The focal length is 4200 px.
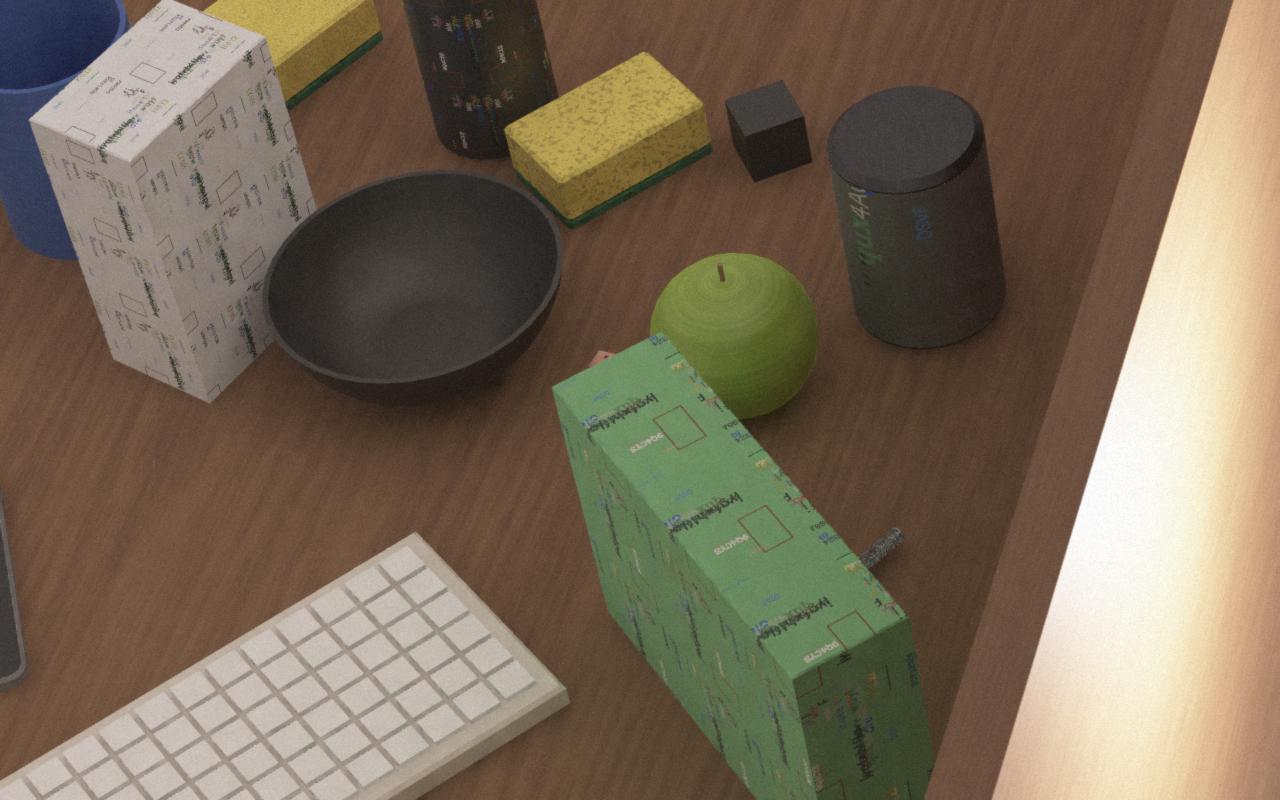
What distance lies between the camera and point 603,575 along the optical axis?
189.9 centimetres

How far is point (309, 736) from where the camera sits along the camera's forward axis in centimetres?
187.9

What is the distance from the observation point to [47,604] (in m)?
1.99

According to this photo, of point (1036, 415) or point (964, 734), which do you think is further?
point (1036, 415)

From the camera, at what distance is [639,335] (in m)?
2.05

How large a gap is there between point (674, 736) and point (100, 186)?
0.39m

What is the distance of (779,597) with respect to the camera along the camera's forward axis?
1712mm

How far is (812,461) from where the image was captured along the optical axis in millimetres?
1972

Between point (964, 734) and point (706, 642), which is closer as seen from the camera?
point (964, 734)

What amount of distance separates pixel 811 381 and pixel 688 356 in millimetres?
82

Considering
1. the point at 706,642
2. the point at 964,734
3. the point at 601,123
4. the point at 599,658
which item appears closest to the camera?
the point at 964,734

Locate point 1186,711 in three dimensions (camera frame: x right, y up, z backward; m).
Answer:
(0.198, -0.113, -1.519)

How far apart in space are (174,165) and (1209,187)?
665 mm

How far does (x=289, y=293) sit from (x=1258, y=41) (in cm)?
67.0

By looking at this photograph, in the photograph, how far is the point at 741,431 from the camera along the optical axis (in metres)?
1.78

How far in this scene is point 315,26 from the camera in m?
2.21

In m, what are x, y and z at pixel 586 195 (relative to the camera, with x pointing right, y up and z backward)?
(-0.027, 0.102, -2.103)
